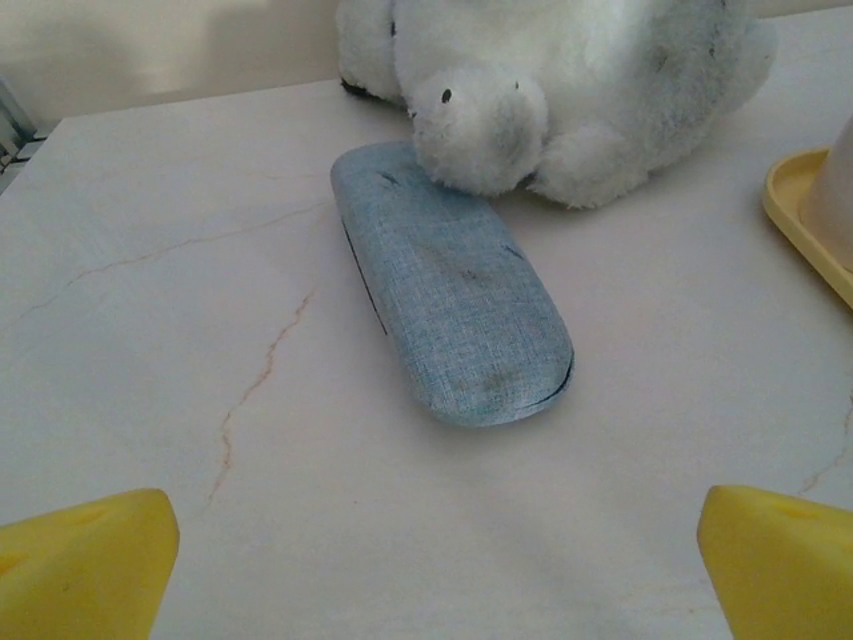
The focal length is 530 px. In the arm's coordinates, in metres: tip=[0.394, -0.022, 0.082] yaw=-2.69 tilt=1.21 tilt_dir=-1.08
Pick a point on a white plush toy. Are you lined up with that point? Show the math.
White plush toy: at (560, 80)
Going straight down, the gripper lands at: (458, 616)
Offset right in the picture: about 0.052 m
Offset up in the picture: about 0.177 m
Picture right, in the arm's axes = (cos(yaw), sin(yaw)) = (cos(-2.69), sin(-2.69)) = (-0.900, -0.436)
Picture up, in the arm's axes = (-sin(yaw), cos(yaw)) = (0.436, -0.900)
Move = offset right * picture right + offset up * picture up = 0.052 * (-0.900, -0.436) + 0.177 * (0.436, -0.900) = (0.030, -0.182) m
New position = tip + move = (0.394, -0.022) + (0.030, -0.182) = (0.424, -0.204) m
Distance to move = sqrt(0.030^2 + (-0.182)^2) = 0.184 m
Lined up (within 0.02 m)? 0.184 >= 0.02, so no
